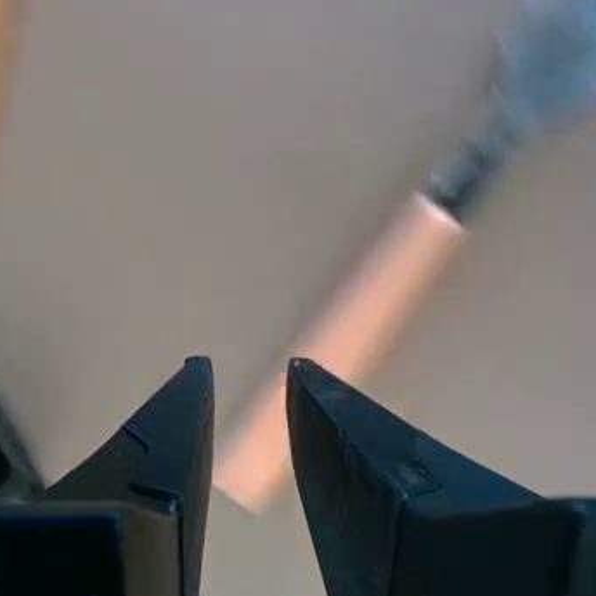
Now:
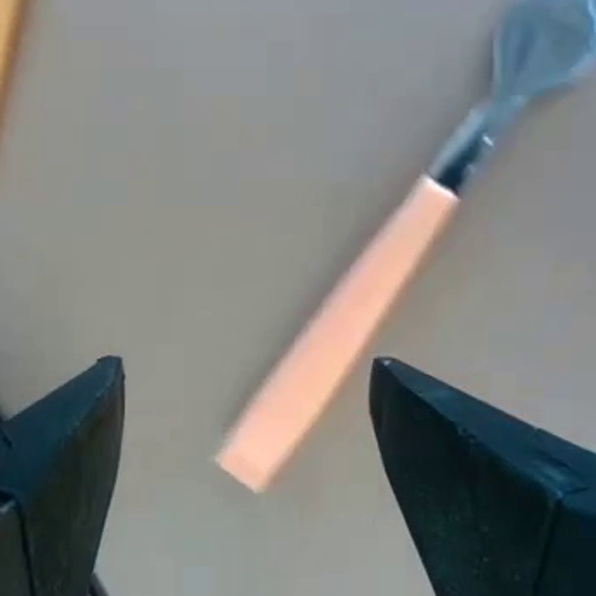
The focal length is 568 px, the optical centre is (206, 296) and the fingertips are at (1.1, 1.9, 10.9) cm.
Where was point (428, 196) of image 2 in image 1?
[421, 215]
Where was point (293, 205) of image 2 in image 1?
[287, 214]
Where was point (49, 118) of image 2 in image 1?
[36, 119]
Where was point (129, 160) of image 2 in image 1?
[118, 165]
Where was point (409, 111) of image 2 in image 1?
[407, 123]
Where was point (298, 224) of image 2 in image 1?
[292, 234]
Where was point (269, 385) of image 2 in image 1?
[261, 396]
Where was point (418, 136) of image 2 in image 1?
[422, 144]
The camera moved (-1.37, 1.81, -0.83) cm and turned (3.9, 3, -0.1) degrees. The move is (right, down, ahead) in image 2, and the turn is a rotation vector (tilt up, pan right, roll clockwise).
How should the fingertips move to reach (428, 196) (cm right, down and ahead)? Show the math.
Same point in image 1: (421, 215)
Lens distortion: small
With the camera's turn undone = (421, 215) rotated by (-3.9, -3, 0.1) degrees = (386, 256)
Disparity in y = 256 - 196 = 60 px
Pixels from centre = 256 - 296 = -40 px
Depth = (focal length * move down - pixels from centre * move ahead) / disparity = (568 * 1.81 - (-40) * (-0.83)) / 60 = (1028.08 - 33.2) / 60 = 994.88 / 60 = 16.6 cm
Right of the camera = (x - centre x) * depth / focal length = (428 - 206) * 16.6 / 568 = 6.5 cm
Down from the camera = (y - centre y) * depth / focal length = (196 - 296) * 16.6 / 568 = -2.9 cm
Offset = (right, down, depth) - fingertips = (6.5, -2.9, 16.6) - (1.1, 1.9, 10.9) = (5.4, -4.8, 5.7) cm
Is that point where the fingertips would close? no
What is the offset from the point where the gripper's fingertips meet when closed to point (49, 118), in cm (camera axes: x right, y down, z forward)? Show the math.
Same point in image 1: (36, 119)
Lens distortion: small
With the camera's turn undone = (36, 119) rotated by (-3.9, -3, 0.1) degrees = (7, 158)
Disparity in x = 7 - 49 = -42 px
Pixels from centre = 7 - 206 = -199 px
Depth = (focal length * move right - pixels from centre * move ahead) / disparity = (568 * (-1.37) - (-199) * (-0.83)) / (-42) = (-778.16 - 165.17) / (-42) = -943.33 / (-42) = 22.5 cm
Right of the camera = (x - centre x) * depth / focal length = (49 - 206) * 22.5 / 568 = -6.2 cm
Down from the camera = (y - centre y) * depth / focal length = (118 - 296) * 22.5 / 568 = -7.1 cm
Offset = (right, down, depth) - fingertips = (-6.2, -7.1, 22.5) - (1.1, 1.9, 10.9) = (-7.3, -9.0, 11.6) cm
Is that point where the fingertips would close? no
